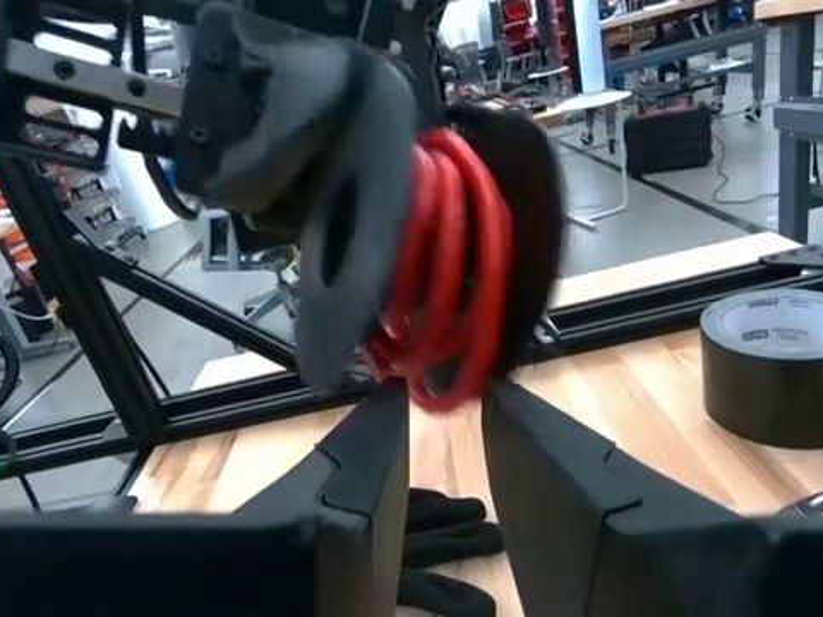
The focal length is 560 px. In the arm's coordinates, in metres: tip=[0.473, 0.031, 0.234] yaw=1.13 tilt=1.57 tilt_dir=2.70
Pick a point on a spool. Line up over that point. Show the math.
Spool: at (791, 340)
Where the gripper would land: (447, 397)
Gap right in the picture ≈ 0.229 m
Gap up in the picture ≈ 0.254 m
Picture right, in the arm's axes = (cos(yaw), sin(yaw)) = (cos(1.13), sin(1.13)) = (0.427, 0.904)
Picture up, in the arm's axes = (-sin(yaw), cos(yaw)) = (-0.904, 0.427)
Move = gap right * picture right + gap up * picture up = 0.229 * (0.427, 0.904) + 0.254 * (-0.904, 0.427) = (-0.132, 0.315) m
Target = tip + move = (0.473, 0.031) + (-0.132, 0.315) = (0.341, 0.346) m
Length of the move = sqrt((-0.132)^2 + 0.315^2) = 0.342 m
Lined up to begin with (within 0.02 m)? 0.342 >= 0.02, so no
